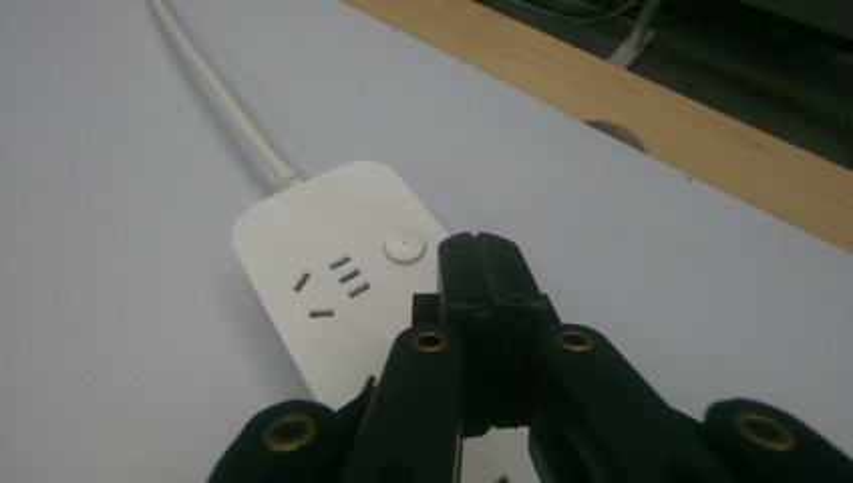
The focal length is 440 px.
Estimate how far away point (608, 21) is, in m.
1.460
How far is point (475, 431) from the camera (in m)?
0.079
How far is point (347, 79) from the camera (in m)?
0.246
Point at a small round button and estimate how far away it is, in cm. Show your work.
Pixel: (403, 240)
Endpoints: (385, 246), (425, 246)
Size in the image = 425 - 385 = 40 px
Physical size ≈ 1.4 cm
Distance from the camera = focal length × physical size / size in the image = 440 × 1.4 / 40 = 15.4 cm
